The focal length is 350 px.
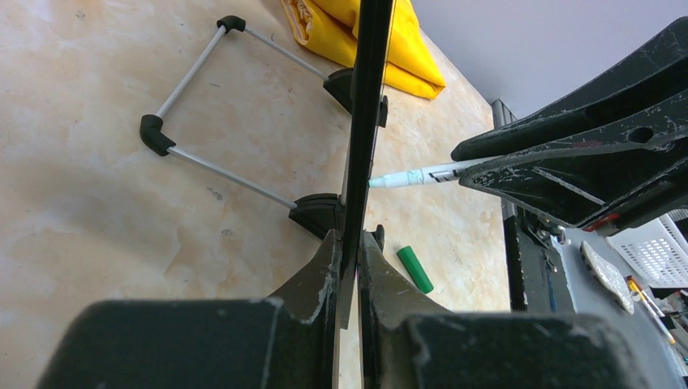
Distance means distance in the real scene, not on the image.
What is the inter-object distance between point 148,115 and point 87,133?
3.3cm

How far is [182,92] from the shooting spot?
8.98 inches

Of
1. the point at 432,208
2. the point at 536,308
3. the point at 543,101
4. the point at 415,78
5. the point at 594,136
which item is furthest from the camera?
the point at 543,101

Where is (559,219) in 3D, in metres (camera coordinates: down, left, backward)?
(0.014, -0.121, -0.201)

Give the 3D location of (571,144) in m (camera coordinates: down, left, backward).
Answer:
(-0.024, -0.105, -0.165)

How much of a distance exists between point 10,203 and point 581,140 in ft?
0.829

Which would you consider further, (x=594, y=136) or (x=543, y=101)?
(x=543, y=101)

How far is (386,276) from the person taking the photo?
0.314ft

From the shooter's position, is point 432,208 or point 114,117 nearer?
point 114,117

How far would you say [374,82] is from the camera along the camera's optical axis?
8.1 cm

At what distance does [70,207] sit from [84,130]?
44mm

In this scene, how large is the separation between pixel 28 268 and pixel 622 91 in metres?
0.272

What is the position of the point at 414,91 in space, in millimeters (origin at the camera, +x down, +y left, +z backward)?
(-141, -88, -480)

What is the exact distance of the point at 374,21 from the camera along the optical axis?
0.072 meters

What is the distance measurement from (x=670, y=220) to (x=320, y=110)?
1.089 metres

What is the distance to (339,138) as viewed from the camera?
1.047ft

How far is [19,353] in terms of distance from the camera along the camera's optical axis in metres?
0.125

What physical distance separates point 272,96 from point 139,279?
17.7 cm

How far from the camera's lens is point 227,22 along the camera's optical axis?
0.931 ft

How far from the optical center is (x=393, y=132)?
396 millimetres

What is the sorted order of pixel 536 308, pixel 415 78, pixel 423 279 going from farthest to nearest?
pixel 415 78, pixel 536 308, pixel 423 279

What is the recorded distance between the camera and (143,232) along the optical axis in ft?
0.560

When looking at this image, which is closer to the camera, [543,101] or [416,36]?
[416,36]
